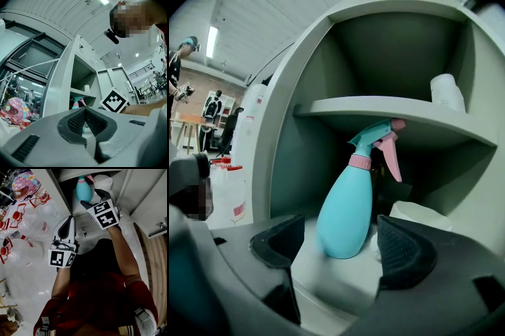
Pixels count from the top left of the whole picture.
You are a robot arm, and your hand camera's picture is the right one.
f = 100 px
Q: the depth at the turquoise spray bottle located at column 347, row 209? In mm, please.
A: 116
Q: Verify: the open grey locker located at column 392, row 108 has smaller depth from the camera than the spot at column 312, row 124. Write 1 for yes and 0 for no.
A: 1
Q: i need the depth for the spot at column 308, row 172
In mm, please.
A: 218
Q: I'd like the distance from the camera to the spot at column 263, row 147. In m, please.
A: 0.103
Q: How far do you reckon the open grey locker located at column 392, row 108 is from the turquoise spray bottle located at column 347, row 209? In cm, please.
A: 12.6
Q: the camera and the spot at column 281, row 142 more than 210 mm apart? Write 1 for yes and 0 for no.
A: 0
